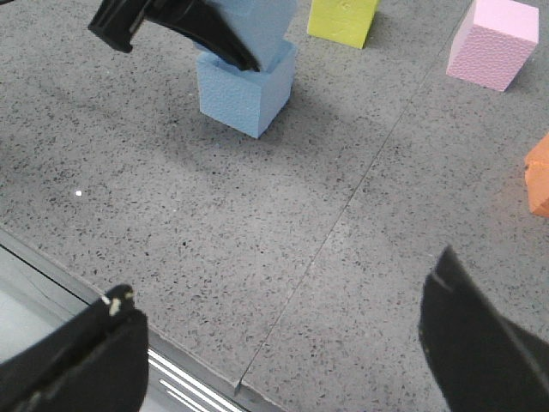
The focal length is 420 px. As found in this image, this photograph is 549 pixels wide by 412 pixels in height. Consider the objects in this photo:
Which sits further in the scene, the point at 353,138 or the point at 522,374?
the point at 353,138

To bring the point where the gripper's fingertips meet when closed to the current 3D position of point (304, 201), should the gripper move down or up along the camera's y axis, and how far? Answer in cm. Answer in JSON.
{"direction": "up", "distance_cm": 2.8}

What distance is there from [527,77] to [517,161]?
0.412ft

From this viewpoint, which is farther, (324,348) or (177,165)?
(177,165)

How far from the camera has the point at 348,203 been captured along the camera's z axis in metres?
0.34

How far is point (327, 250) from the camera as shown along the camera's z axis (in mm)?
312

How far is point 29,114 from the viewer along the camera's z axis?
1.181 feet

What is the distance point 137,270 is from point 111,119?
14.5 centimetres

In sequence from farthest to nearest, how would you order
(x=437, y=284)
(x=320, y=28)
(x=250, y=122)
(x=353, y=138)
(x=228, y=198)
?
(x=320, y=28) > (x=353, y=138) > (x=250, y=122) > (x=228, y=198) > (x=437, y=284)

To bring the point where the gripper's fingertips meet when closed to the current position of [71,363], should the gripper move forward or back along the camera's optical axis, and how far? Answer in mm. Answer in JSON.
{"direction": "back", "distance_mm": 36}

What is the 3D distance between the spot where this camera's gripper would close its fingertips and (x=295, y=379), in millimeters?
165

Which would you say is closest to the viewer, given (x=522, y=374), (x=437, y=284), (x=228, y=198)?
(x=522, y=374)

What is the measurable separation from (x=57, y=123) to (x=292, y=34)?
0.817ft

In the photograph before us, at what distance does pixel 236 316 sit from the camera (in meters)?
0.28

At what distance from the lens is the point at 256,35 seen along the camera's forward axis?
28.4cm

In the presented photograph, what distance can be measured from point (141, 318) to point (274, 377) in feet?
0.56

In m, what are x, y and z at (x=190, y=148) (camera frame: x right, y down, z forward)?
(-0.068, -0.040, 0.355)

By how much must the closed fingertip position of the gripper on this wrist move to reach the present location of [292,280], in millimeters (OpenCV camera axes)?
(12, 27, 181)

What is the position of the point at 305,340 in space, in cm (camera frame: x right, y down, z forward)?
(2.2, 9.3, 27.5)

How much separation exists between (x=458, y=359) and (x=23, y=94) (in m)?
0.40

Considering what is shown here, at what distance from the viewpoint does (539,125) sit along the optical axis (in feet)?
1.34

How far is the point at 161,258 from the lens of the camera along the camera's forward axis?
0.30 meters

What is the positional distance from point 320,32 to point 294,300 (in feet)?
0.96

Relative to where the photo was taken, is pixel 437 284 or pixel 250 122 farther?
pixel 250 122

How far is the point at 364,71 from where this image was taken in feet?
1.41

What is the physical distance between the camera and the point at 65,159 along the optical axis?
338 mm

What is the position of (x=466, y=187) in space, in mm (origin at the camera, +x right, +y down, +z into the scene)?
(163, -7, 357)
